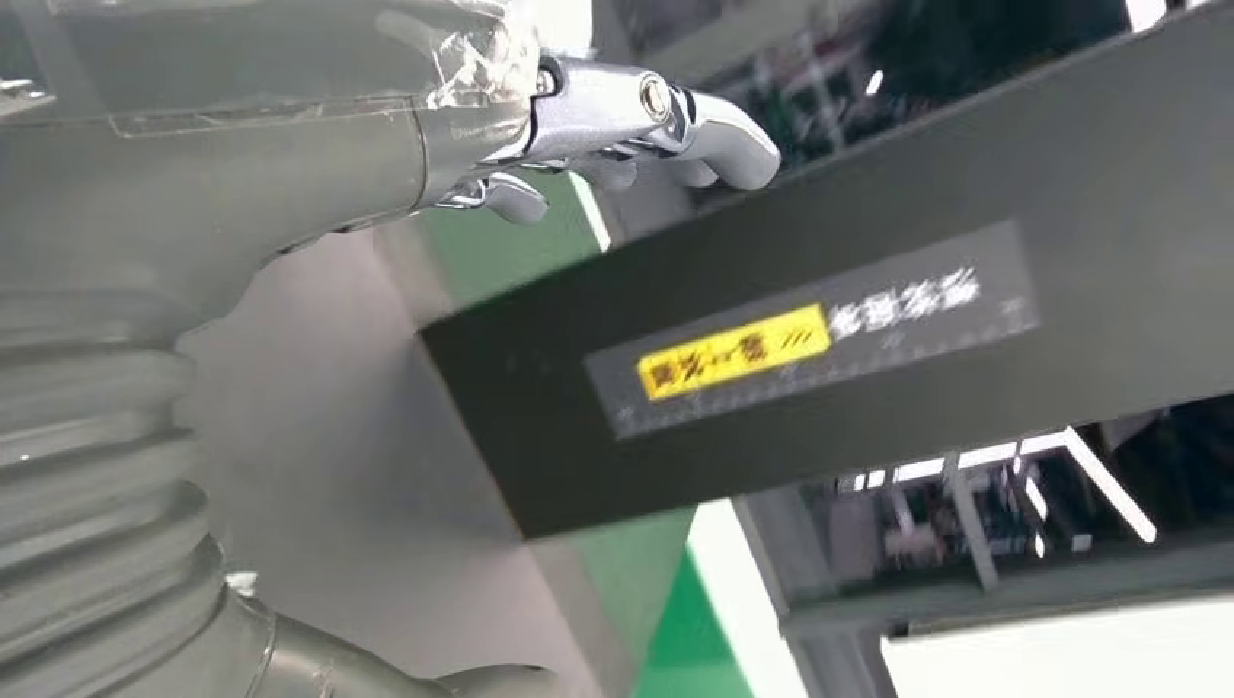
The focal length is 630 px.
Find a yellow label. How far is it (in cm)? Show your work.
Position in the image: (786, 338)
Opposite edges: (727, 331), (740, 376)
Apparent span = √((740 - 727)² + (376 - 331)²) = 47 px
Physical span ≈ 2.2 cm
Distance = focal length × physical span / apparent span = 630 × 2.2 / 47 = 29.5 cm
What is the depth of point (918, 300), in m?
0.264
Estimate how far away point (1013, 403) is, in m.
0.265
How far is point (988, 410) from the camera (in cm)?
26.9
